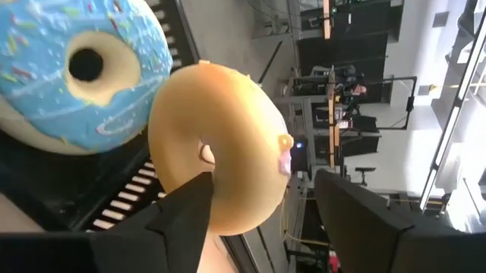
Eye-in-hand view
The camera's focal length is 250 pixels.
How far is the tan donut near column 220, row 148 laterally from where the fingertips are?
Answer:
left: 2.0 cm
